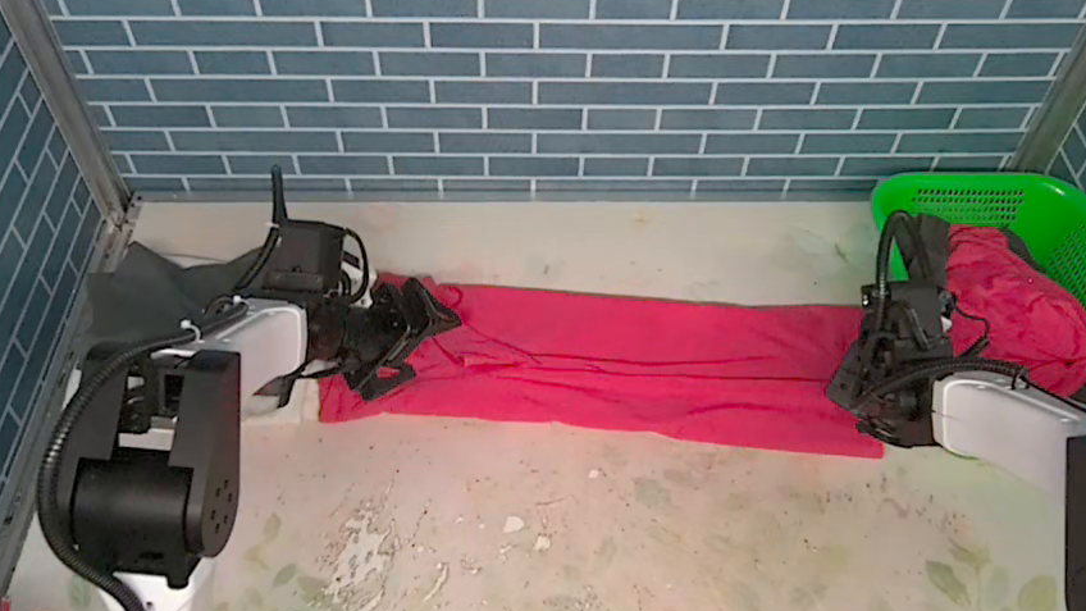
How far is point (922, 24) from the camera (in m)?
1.073
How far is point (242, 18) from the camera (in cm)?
106.4
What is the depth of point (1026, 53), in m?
1.113
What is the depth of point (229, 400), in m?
0.587
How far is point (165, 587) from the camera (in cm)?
57.6
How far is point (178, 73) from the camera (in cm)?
111.9
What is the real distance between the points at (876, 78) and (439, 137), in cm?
53.9
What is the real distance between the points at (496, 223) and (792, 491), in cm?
49.5
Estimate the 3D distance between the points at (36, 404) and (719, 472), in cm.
77.9
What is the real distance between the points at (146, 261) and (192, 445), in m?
0.576
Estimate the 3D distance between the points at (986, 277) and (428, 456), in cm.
64.6
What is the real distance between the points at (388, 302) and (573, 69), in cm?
37.5
